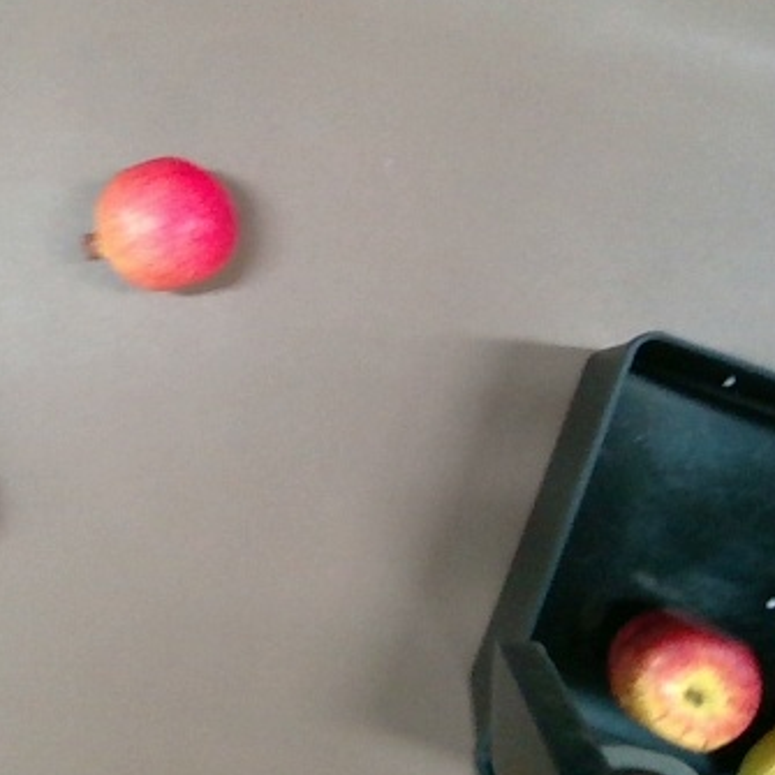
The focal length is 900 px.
range to the apple at (685, 678) from gripper tips: 39 centimetres
